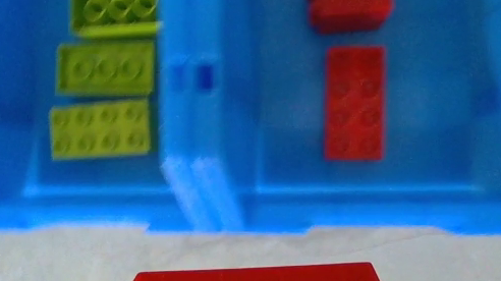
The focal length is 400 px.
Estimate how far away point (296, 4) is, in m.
0.247
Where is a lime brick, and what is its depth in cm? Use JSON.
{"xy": [117, 6], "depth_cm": 24.2}
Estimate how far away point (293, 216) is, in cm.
19.4
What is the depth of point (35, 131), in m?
0.267
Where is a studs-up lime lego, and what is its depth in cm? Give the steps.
Location: (101, 129)
Edges: (98, 103), (102, 157)
Size in pixels = √((102 - 98)² + (157 - 103)²) = 54 px
True size ≈ 3.3 cm
Depth = focal length × true size / size in pixels = 400 × 3.3 / 54 = 24.4 cm
